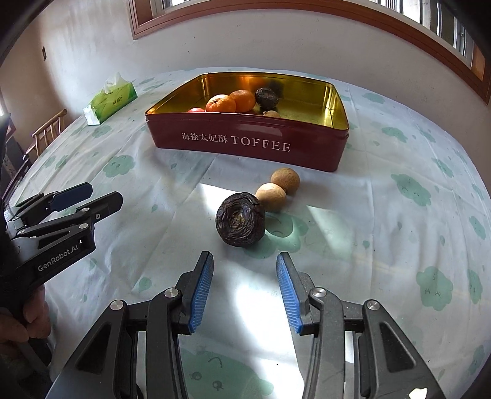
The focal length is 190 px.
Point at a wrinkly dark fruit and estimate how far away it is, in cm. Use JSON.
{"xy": [241, 216], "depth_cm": 12.8}
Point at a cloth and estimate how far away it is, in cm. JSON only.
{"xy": [396, 229], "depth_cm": 13.7}
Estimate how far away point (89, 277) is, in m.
0.123
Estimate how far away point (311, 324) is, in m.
0.061
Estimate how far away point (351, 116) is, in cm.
26.2
